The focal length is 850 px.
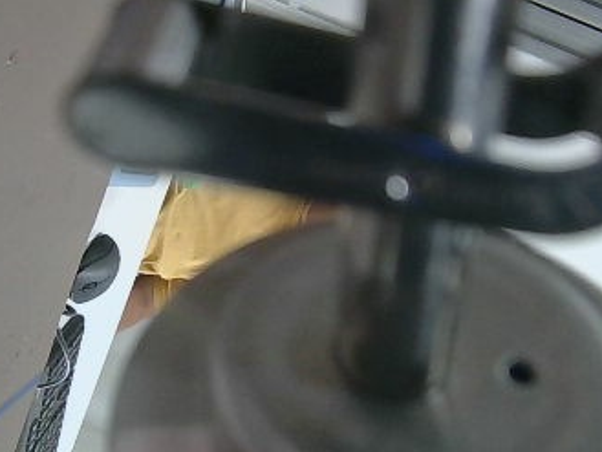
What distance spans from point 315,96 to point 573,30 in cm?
45.8

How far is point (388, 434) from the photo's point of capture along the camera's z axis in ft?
0.399

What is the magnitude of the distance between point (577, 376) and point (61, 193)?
459mm

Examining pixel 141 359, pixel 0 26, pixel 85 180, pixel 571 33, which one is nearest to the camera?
pixel 141 359

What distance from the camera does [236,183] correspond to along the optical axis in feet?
0.348

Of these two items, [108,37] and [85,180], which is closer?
[108,37]

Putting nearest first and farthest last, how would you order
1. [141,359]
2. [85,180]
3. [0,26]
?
[141,359]
[0,26]
[85,180]

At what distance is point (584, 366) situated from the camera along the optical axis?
0.428 ft

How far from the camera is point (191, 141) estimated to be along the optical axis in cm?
10.3

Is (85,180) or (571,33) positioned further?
(85,180)

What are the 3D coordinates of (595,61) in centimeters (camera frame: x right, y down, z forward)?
(4.1, -2.3, 12.1)

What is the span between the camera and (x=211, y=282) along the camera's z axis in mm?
147

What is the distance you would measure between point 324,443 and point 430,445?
1.5cm

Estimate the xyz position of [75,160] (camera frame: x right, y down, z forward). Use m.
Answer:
(-0.146, -0.043, 0.544)

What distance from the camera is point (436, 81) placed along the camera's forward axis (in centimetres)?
9.7

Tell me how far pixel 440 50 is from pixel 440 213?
2.0 cm

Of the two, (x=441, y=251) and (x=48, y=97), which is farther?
(x=48, y=97)

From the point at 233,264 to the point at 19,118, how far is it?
1.040 feet

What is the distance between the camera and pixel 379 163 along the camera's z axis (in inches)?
4.01

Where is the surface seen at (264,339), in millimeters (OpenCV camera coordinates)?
(-6, 18, 133)

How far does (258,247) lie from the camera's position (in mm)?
149

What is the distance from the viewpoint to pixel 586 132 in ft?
0.369

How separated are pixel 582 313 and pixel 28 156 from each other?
15.09 inches
